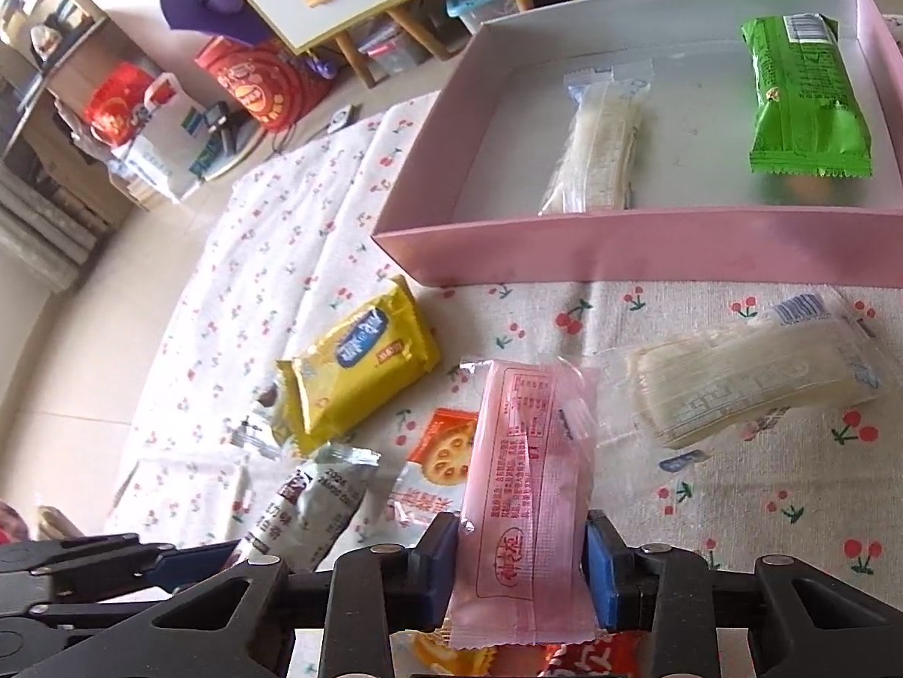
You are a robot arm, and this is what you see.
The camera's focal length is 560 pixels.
If a pointer moved straight across the picture from right to left, would it pass the pink packet near (x=520, y=587) before the green packet near (x=811, y=128)? Format: JSON
Answer:
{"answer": "no"}
If the green packet near (x=811, y=128) started tipping sideways toward the pink packet near (x=520, y=587), which side of the green packet near (x=811, y=128), right or left as the camera sees it, would need a brace? Format: JSON
Answer:
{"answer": "left"}
Which wording, farther from or closer to, turns 'the green packet near (x=811, y=128) is ___ the lens than the pink packet near (x=520, y=587)' into an incorrect statement? Format: JSON
Answer:
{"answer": "closer to"}
